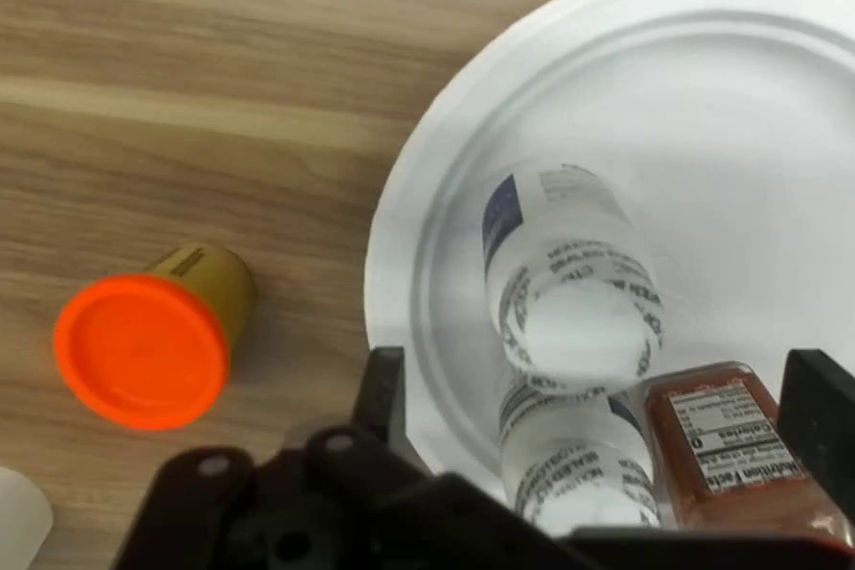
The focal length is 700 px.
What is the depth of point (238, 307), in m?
0.238
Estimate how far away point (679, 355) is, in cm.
26.5
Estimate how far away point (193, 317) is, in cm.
20.6
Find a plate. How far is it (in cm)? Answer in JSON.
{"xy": [769, 102], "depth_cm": 22.7}
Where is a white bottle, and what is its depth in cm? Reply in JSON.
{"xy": [572, 298], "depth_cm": 16.4}
